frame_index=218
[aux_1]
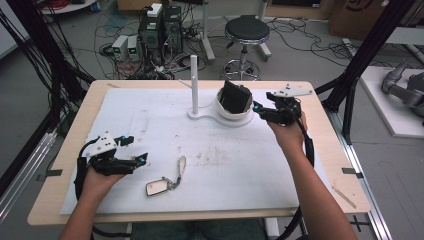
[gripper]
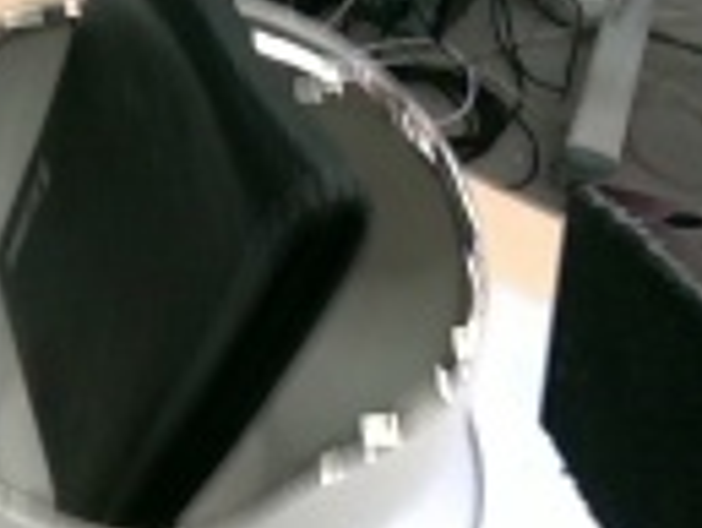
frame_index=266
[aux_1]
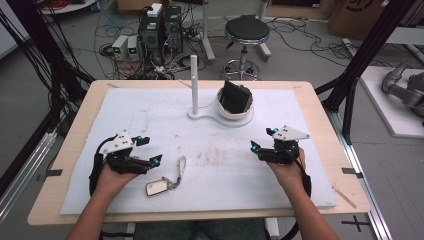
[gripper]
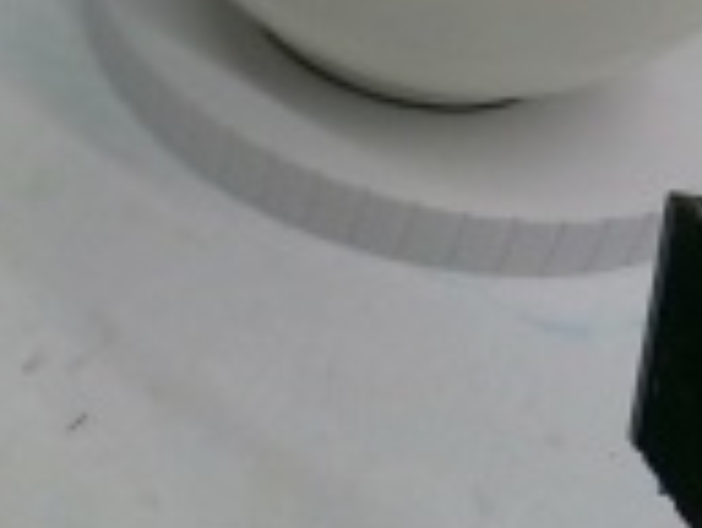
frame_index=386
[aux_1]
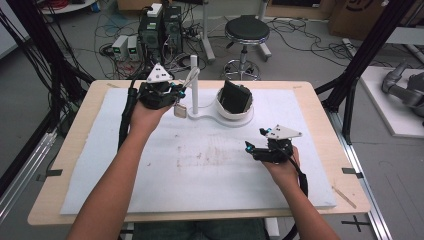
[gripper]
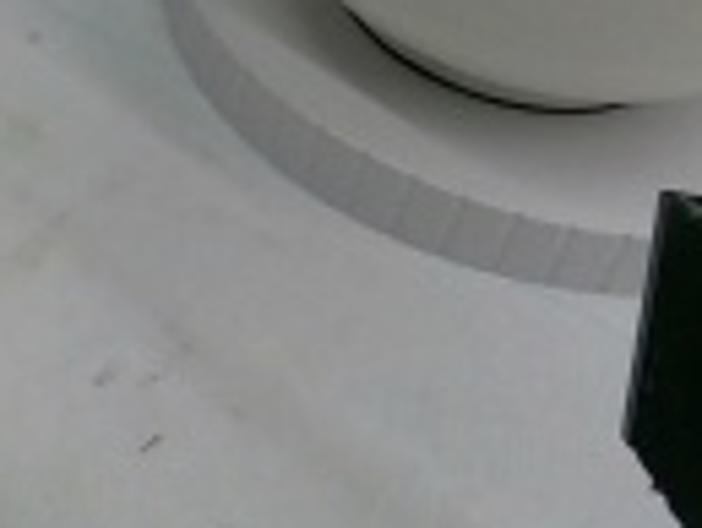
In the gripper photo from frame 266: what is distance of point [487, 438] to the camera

214 mm

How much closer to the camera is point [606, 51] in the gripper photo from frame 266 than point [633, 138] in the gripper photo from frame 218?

1492 mm

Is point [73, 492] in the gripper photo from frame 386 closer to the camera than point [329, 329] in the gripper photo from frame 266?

Yep

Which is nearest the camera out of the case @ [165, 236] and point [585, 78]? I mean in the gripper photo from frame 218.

The case @ [165, 236]

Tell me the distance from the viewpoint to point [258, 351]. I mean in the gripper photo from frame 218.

193 mm

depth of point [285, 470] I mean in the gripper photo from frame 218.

214 mm

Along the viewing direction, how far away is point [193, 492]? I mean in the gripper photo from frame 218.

214 mm

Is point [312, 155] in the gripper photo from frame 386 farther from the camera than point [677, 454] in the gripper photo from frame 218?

Yep

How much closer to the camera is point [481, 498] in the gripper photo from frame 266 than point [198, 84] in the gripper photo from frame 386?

41 mm

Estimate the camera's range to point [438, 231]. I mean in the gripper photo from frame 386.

225 mm

